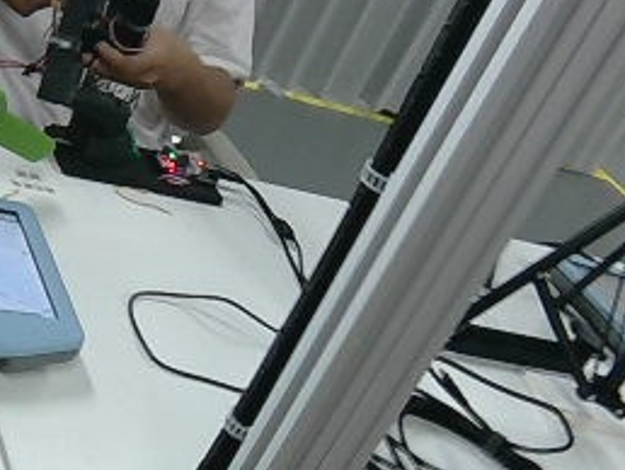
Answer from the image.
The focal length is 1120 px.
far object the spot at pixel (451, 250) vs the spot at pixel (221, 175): The spot at pixel (221, 175).
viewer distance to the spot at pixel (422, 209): 50.5 centimetres.
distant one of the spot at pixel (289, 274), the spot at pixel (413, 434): The spot at pixel (289, 274).
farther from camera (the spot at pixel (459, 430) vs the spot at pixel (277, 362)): The spot at pixel (459, 430).
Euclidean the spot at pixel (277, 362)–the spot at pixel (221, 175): 76.9 centimetres.
